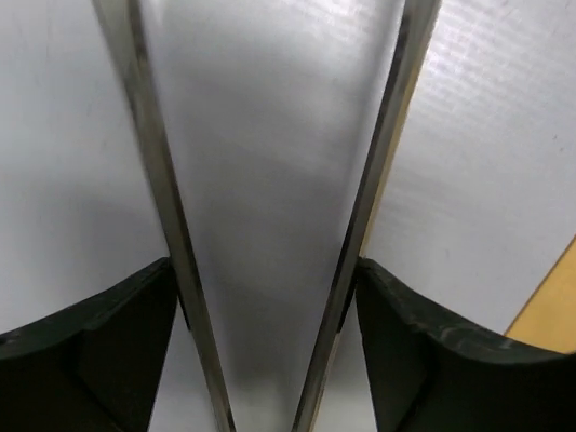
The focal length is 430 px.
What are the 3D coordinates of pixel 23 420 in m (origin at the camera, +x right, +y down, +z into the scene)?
(-0.040, 0.031, 0.062)

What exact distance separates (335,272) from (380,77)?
0.217 ft

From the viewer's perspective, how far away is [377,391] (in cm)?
11.3

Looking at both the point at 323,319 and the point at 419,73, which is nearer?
the point at 419,73

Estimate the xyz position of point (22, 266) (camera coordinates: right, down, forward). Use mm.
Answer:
(-94, 18, 147)

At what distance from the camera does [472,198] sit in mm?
141

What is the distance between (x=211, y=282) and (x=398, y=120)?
8.3 centimetres

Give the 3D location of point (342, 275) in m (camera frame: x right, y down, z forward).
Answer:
(0.019, 0.021, 0.150)

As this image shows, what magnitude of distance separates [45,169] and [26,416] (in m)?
0.10

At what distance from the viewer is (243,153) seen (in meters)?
0.14

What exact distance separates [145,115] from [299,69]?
49 mm

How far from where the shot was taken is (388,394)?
10.1cm

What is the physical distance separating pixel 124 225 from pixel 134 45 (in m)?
0.06

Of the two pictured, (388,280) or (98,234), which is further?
(98,234)

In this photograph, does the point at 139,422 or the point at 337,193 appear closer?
the point at 139,422

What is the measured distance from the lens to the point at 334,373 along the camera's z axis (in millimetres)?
164

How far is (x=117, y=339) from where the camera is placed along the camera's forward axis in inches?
3.75

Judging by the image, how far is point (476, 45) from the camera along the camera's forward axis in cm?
12.5

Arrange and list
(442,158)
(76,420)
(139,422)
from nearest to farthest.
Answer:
(76,420) → (139,422) → (442,158)

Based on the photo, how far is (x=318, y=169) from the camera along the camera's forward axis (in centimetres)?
13.7

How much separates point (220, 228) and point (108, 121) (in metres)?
0.05

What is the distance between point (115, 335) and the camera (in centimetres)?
9.4

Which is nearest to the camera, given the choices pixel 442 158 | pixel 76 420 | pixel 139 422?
pixel 76 420
